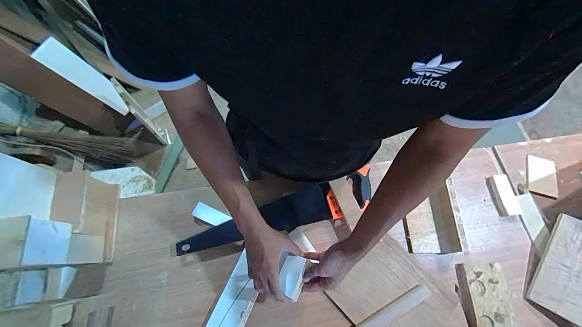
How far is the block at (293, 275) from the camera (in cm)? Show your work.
Edges: (299, 256), (290, 300)
Real span ≈ 9.5 cm
Span in pixels = √((299 - 290)² + (300 - 256)²) = 45 px
Focal length ≈ 250 px
Distance = focal length · real span / span in pixels = 250 · 9.5 / 45 = 52.8 cm
